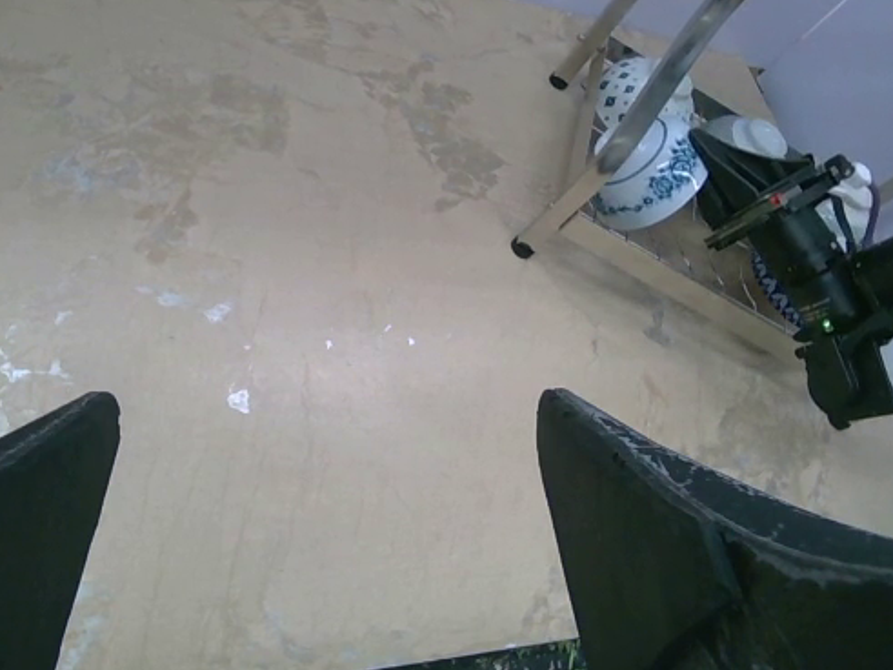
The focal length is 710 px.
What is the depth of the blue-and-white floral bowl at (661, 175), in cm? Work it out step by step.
Real size ≈ 9.5 cm
Edges: (618, 230), (688, 140)
Apparent size = √((688 − 618)² + (230 − 140)²) = 114 px
Distance from the camera = focal length × real size / apparent size = 710 × 9.5 / 114 = 59.2 cm
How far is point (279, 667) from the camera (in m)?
0.429
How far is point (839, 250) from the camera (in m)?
0.583
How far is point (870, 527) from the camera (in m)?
0.669
